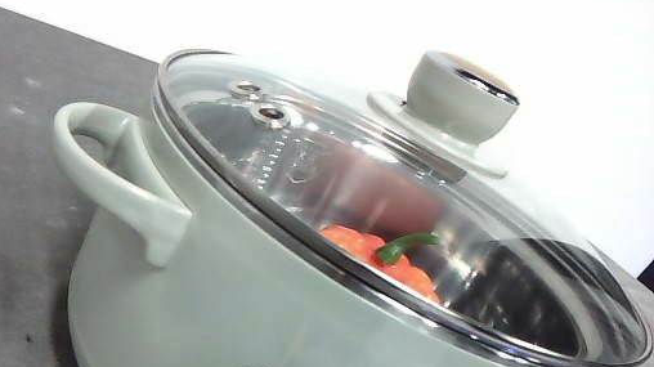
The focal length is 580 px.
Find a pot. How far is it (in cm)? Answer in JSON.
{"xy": [214, 269], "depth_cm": 19.1}
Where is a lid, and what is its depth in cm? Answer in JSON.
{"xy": [527, 295], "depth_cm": 29.7}
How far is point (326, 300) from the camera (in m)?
0.176
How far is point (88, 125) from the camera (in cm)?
22.3
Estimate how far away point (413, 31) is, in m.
0.819
